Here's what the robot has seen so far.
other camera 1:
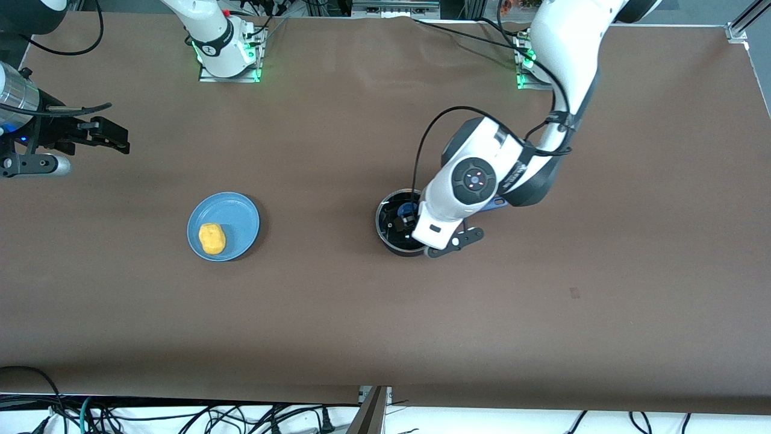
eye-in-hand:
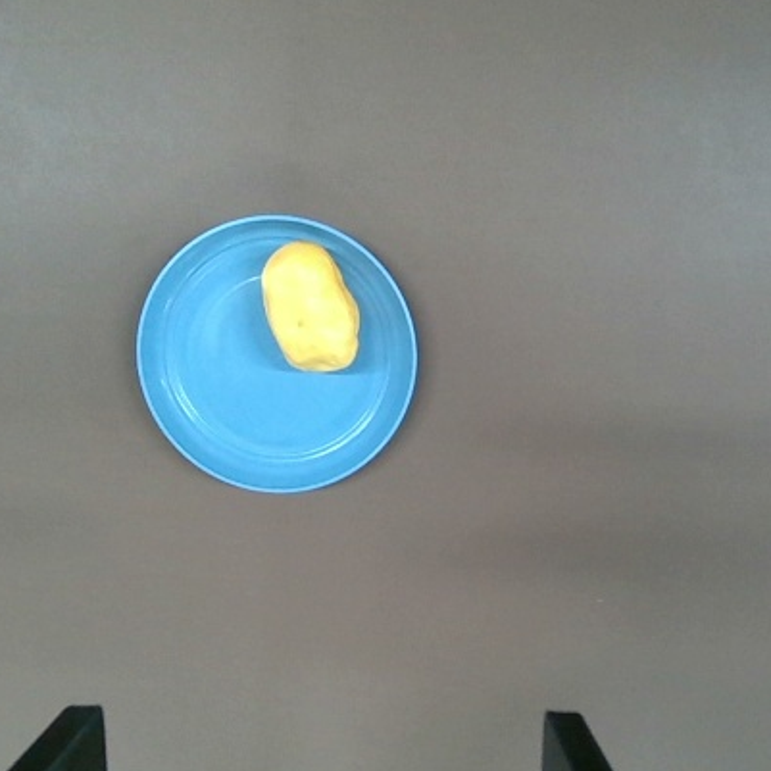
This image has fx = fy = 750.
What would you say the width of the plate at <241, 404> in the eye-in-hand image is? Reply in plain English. The span of the plate at <241, 404> in the eye-in-hand image from edge to edge is 200 mm.
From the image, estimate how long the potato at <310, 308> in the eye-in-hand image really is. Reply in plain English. The maximum extent of the potato at <310, 308> in the eye-in-hand image is roughly 91 mm.
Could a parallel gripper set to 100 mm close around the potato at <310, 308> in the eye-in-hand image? Yep.
